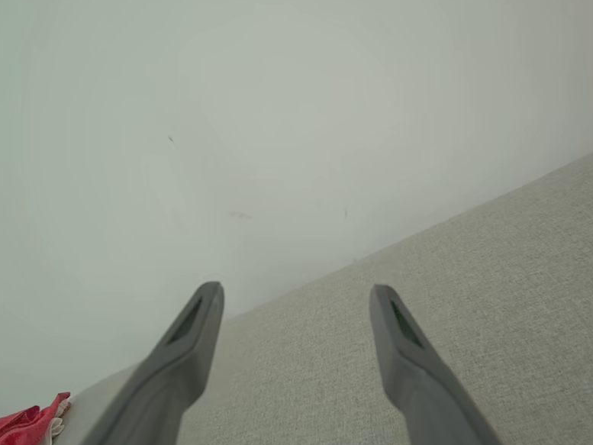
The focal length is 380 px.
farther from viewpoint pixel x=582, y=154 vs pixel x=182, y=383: pixel x=582, y=154
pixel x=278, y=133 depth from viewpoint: 0.57 m
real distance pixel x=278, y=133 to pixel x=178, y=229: 0.25 m
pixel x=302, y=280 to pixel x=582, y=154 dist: 0.47 m
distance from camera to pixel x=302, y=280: 0.67 m
